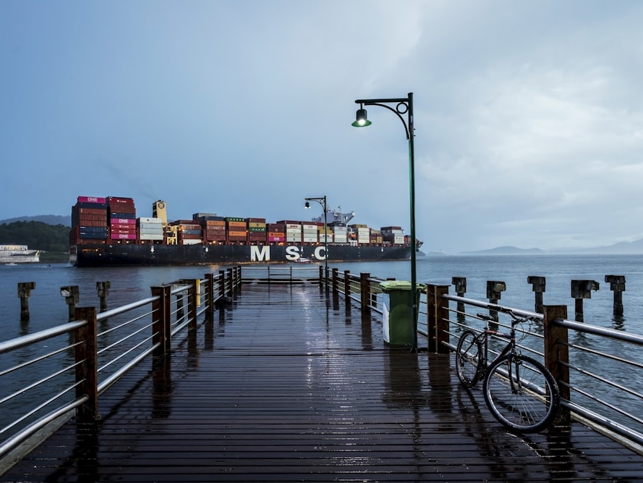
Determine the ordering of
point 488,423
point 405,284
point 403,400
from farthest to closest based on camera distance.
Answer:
1. point 405,284
2. point 403,400
3. point 488,423

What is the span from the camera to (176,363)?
5.91 meters

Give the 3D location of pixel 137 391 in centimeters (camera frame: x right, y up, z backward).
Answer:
(-217, -176, -461)

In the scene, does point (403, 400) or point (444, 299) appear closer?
point (403, 400)

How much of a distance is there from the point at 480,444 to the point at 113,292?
36.0m

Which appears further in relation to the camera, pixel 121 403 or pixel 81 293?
pixel 81 293

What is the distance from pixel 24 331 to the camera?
58.0ft

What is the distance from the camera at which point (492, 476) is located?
2.76 m

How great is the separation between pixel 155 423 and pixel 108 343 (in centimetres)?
1154

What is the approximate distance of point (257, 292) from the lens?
1767cm

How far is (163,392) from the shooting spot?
4550 mm

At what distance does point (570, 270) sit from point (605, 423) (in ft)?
276

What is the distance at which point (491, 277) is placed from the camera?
57.0 metres

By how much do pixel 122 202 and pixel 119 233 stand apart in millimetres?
6104

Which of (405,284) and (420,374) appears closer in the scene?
(420,374)

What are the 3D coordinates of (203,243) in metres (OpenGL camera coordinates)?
(-23.91, -0.49, -79.47)

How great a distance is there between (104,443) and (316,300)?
11.3 m

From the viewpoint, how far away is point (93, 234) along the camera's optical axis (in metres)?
72.0

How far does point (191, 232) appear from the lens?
263 feet

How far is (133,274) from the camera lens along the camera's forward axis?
186 ft

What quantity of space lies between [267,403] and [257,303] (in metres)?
9.81

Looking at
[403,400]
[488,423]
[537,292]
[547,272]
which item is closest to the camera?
[488,423]

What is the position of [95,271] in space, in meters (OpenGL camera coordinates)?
(-37.30, -5.06, -64.87)
